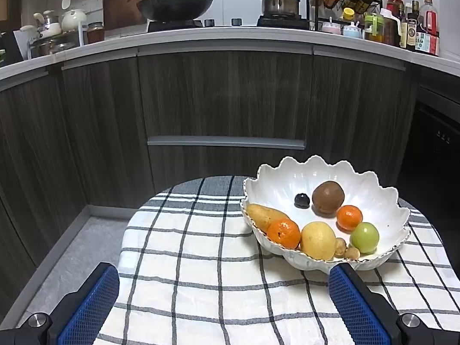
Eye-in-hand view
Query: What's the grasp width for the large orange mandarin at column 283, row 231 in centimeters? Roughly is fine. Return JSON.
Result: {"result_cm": 5}
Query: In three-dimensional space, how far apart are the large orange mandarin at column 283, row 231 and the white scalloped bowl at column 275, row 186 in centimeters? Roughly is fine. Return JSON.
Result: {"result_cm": 16}
